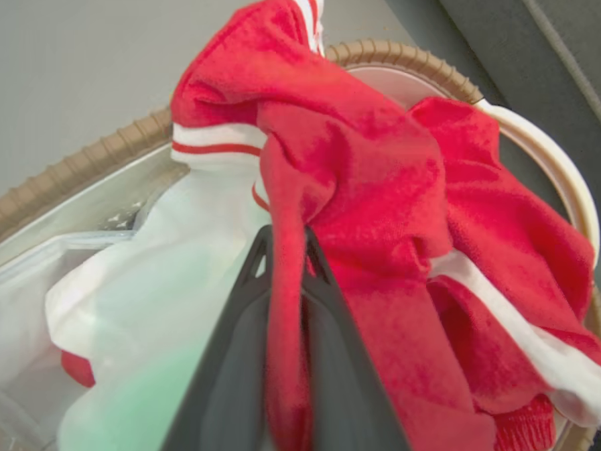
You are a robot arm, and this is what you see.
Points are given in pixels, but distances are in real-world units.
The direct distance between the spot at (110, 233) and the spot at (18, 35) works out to 227 millimetres.
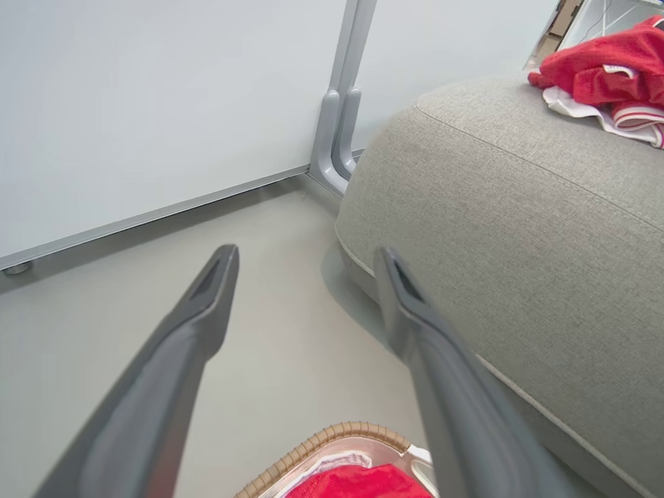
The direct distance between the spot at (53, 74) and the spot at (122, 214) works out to 207 millimetres.
